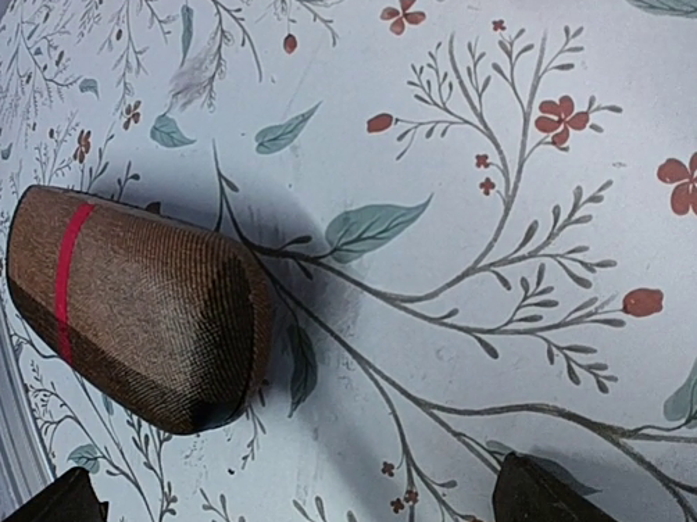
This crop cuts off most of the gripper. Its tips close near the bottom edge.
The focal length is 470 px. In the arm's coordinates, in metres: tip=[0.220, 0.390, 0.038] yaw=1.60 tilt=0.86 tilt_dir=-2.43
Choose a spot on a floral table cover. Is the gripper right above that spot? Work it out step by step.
Floral table cover: pixel (472, 167)
Where the gripper would land: (367, 465)
Offset right in the picture ≈ 0.033 m
Offset up in the picture ≈ 0.075 m
Picture right, in the arm's axes = (cos(yaw), sin(yaw)) = (cos(1.60), sin(1.60)) = (-0.029, 1.000)
Picture up, in the arm's axes = (-sin(yaw), cos(yaw)) = (-1.000, -0.029)
Move = offset right × picture right + offset up × picture up = 0.033 × (-0.029, 1.000) + 0.075 × (-1.000, -0.029) = (-0.076, 0.031) m
New position = tip + move = (0.220, 0.390) + (-0.076, 0.031) = (0.144, 0.421) m
Length of the move = √((-0.076)² + 0.031²) = 0.082 m
Lined up (within 0.02 m)? 0.082 ≥ 0.02, so no
